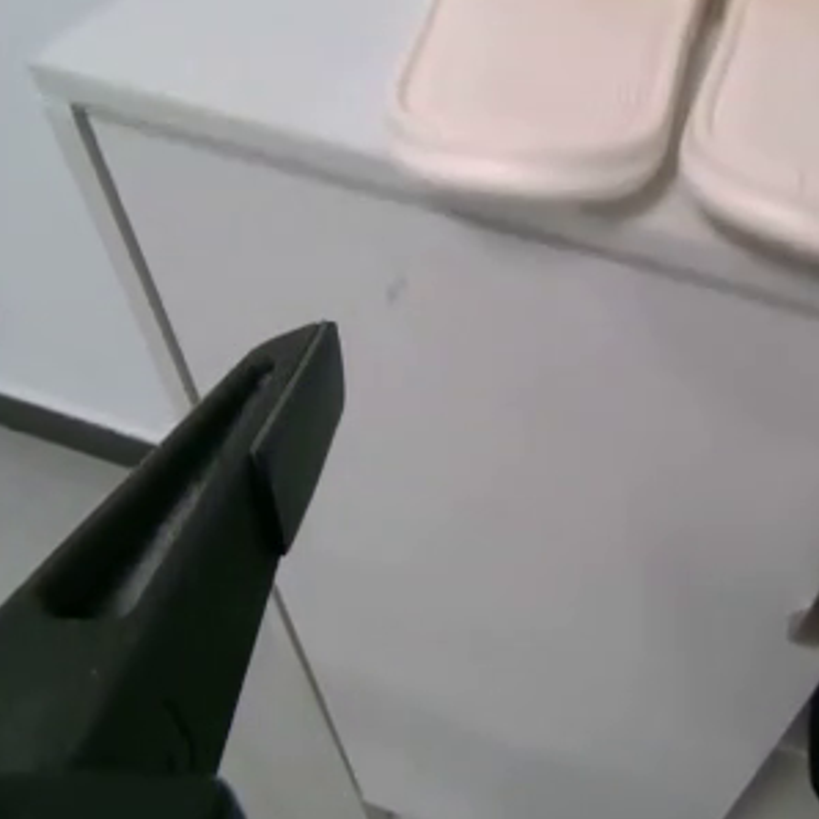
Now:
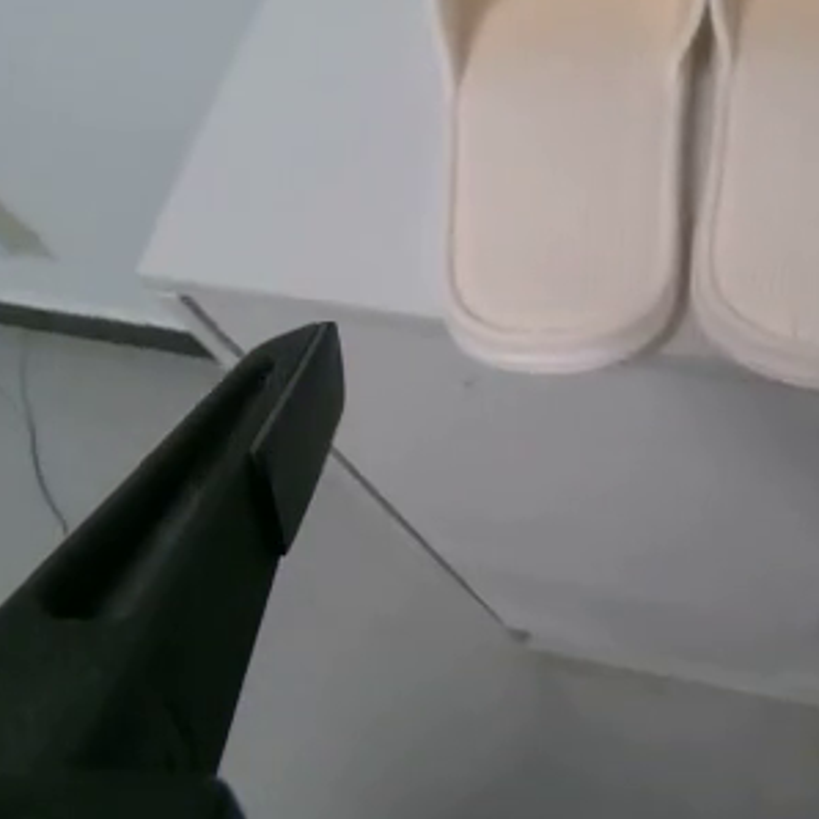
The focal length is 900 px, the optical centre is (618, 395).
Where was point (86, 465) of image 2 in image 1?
out of view
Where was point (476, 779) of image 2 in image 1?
out of view
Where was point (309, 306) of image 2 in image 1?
[224, 164]
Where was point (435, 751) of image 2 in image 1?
out of view
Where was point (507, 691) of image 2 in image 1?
out of view
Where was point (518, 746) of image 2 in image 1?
out of view
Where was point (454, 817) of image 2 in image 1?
out of view
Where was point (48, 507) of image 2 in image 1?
out of view
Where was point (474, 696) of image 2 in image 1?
out of view
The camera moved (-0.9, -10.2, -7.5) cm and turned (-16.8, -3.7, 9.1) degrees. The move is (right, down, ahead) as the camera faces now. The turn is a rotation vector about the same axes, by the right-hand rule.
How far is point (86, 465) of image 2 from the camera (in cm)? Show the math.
Match in image 1: out of view, so can't triangulate
Depth ≈ 122.6 cm
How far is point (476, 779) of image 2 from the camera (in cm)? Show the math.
Match in image 1: out of view, so can't triangulate
Depth ≈ 104.5 cm
